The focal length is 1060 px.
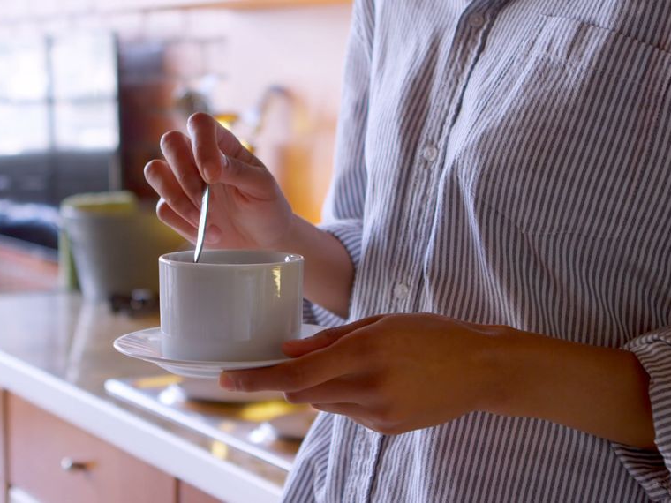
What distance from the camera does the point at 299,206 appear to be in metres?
2.11

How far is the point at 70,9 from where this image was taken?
10.1ft

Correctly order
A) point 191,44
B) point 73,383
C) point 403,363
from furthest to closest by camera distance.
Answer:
point 191,44 → point 73,383 → point 403,363

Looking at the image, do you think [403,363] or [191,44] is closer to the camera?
[403,363]

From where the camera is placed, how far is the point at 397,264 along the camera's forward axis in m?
0.80

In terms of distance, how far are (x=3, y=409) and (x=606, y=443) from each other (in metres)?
1.15

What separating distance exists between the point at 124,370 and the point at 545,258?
3.05 ft

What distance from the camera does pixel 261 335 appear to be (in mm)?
661

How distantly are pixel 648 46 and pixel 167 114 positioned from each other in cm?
205

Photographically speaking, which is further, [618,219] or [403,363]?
[618,219]

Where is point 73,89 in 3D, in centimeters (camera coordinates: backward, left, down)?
(-299, 74, -46)

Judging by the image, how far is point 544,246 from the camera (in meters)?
0.71

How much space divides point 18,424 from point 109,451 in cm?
31

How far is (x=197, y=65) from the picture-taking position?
8.13 ft

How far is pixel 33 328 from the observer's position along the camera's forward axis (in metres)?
1.82

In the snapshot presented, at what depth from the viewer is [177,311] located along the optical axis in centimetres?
68

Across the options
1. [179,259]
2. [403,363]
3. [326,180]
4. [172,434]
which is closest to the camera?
[403,363]

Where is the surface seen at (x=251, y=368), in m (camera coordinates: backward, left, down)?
(-0.60, 0.05, 0.07)

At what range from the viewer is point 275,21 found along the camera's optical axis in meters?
2.15

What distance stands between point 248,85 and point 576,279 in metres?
1.64

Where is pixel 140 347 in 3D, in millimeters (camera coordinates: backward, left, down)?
(-683, 126, 62)

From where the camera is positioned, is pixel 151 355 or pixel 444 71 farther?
pixel 444 71

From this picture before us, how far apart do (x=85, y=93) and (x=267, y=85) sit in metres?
0.92
